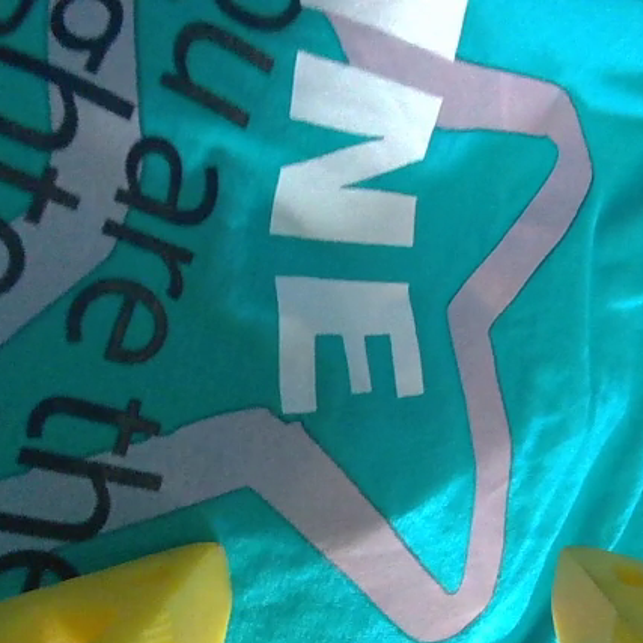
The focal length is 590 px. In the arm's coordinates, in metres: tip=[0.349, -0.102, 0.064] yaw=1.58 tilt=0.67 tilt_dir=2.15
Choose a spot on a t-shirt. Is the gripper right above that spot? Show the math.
T-shirt: pixel (398, 300)
Where the gripper would land: (329, 530)
Offset right in the picture ≈ 0.017 m
Offset up in the picture ≈ 0.043 m
Picture right, in the arm's axes = (cos(yaw), sin(yaw)) = (cos(1.58), sin(1.58)) = (-0.009, 1.000)
Picture up, in the arm's axes = (-sin(yaw), cos(yaw)) = (-1.000, -0.009)
Move = offset right · picture right + offset up · picture up = 0.017 · (-0.009, 1.000) + 0.043 · (-1.000, -0.009) = (-0.043, 0.017) m
Target = tip + move = (0.349, -0.102) + (-0.043, 0.017) = (0.306, -0.085) m
Distance to move = √((-0.043)² + 0.017²) = 0.046 m
Lined up (within 0.02 m)? 0.046 ≥ 0.02, so no
